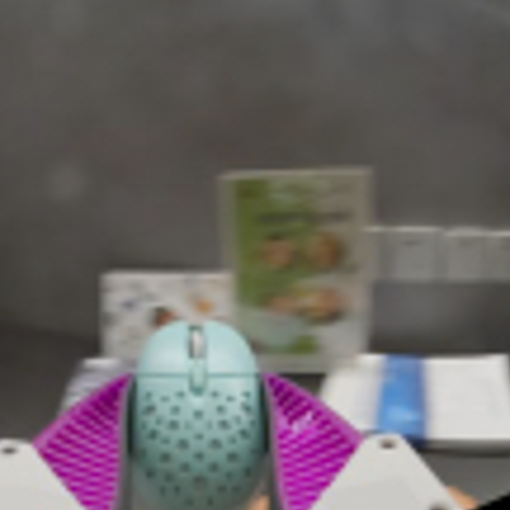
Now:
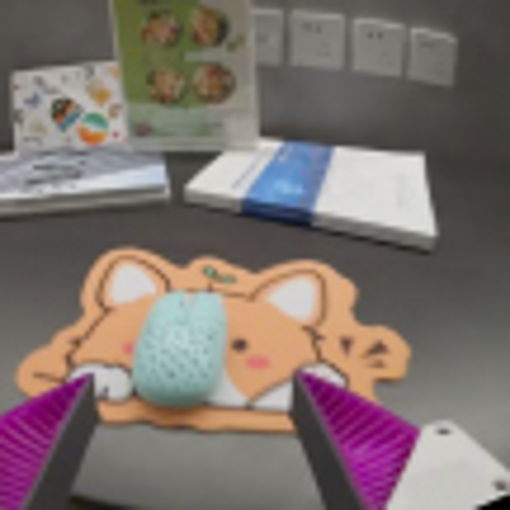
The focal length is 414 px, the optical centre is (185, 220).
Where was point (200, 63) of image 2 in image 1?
[315, 288]
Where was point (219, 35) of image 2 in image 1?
[335, 260]
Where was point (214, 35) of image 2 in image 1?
[330, 260]
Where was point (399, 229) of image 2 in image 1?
[497, 440]
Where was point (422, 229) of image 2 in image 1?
out of view
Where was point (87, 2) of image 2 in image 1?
[190, 206]
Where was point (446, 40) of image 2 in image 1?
out of view
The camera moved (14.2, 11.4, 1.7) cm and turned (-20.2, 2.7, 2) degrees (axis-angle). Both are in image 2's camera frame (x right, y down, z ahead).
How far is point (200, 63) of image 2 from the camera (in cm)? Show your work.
Same point in image 1: (315, 288)
Lens distortion: too large to triangulate
Depth by eye ≈ 58.2 cm
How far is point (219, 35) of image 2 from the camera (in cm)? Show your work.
Same point in image 1: (335, 260)
Lens distortion: too large to triangulate
Depth by eye ≈ 55.5 cm
